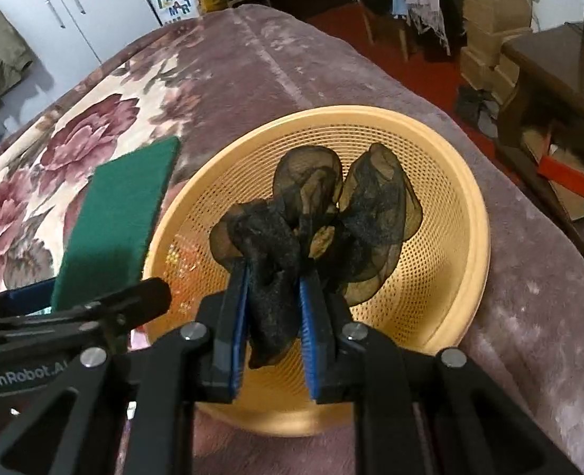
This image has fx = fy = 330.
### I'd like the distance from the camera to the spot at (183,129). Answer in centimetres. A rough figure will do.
About 57 centimetres.

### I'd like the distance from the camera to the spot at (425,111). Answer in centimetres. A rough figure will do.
About 45 centimetres.

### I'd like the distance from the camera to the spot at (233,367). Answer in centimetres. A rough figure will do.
About 7 centimetres.

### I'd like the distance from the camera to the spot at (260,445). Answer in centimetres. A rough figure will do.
About 24 centimetres.

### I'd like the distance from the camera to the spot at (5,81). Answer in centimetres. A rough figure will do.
About 105 centimetres.

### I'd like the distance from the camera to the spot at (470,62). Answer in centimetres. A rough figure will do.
About 109 centimetres.

